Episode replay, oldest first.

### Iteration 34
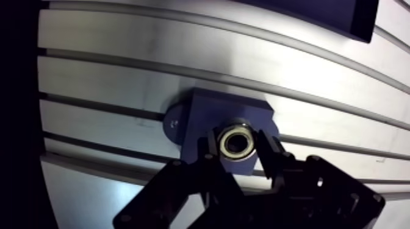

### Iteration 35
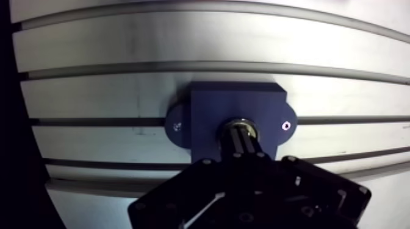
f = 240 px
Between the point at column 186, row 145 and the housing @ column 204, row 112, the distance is 41 millimeters.
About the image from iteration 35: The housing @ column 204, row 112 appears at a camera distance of 177 millimeters.
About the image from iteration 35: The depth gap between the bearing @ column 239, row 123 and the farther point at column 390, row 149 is 64 millimeters.
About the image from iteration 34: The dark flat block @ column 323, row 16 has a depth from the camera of 183 millimeters.
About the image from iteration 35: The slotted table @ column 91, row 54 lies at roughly 178 millimeters from the camera.
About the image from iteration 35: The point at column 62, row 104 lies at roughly 196 millimeters from the camera.
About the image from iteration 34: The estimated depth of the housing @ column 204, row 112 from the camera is 204 millimeters.
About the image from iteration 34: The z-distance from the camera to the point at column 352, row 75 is 212 millimeters.
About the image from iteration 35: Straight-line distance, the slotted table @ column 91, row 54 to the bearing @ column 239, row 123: 134 millimeters.
